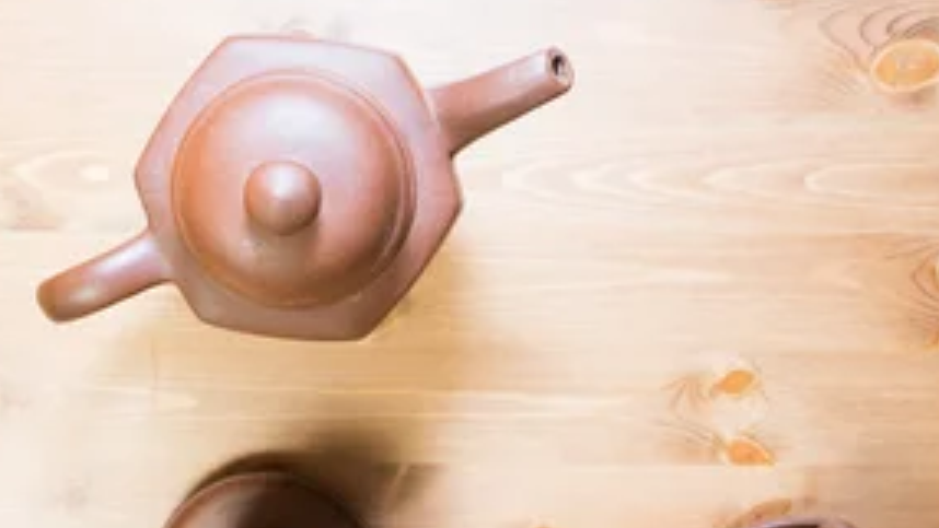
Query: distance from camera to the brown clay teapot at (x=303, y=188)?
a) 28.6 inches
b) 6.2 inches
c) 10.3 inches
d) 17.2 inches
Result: d
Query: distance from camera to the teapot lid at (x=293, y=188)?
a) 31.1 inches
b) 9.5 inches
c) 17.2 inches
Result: c
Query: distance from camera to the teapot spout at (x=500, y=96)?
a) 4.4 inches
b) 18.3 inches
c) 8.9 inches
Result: b
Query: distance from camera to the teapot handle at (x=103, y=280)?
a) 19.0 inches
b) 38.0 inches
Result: a
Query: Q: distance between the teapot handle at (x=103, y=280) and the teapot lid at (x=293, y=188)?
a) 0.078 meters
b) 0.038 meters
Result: a
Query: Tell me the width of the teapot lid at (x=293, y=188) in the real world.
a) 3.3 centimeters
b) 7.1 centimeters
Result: b
